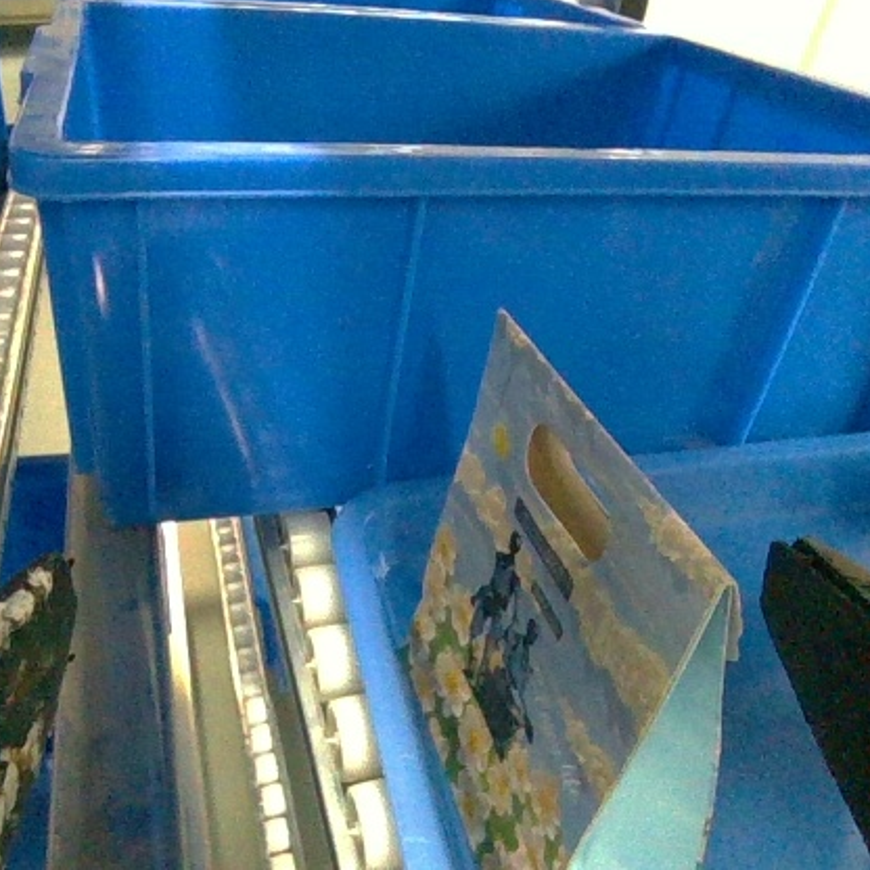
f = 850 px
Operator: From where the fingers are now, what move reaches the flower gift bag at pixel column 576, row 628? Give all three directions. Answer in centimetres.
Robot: 5.0 cm to the right, 9.9 cm down and 8.6 cm forward to reach the flower gift bag at pixel column 576, row 628.
